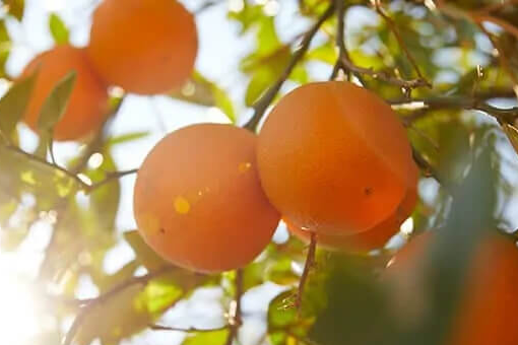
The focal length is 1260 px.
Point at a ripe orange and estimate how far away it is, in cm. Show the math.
Position in the image: (334, 157)
Endpoints: (275, 107), (393, 210)
Span in pixels = sqrt((393 - 275)**2 + (210 - 107)**2) = 157 px
True span ~ 7.0 cm
Distance = focal length * true span / span in pixels = 1260 * 7.0 / 157 = 56.2 cm
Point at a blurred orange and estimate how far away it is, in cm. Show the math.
Position in the image: (204, 199)
Endpoints: (183, 128), (224, 269)
Span in pixels = sqrt((224 - 183)**2 + (269 - 128)**2) = 147 px
True span ~ 7.0 cm
Distance = focal length * true span / span in pixels = 1260 * 7.0 / 147 = 60.0 cm
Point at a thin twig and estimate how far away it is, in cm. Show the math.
Position in the image: (306, 272)
Endpoints: (297, 316), (315, 232)
Span in pixels = sqrt((315 - 297)**2 + (316 - 232)**2) = 86 px
True span ~ 3.9 cm
Distance = focal length * true span / span in pixels = 1260 * 3.9 / 86 = 57.1 cm
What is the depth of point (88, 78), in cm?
86.5
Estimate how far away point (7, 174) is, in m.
0.761
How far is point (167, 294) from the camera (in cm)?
80.6
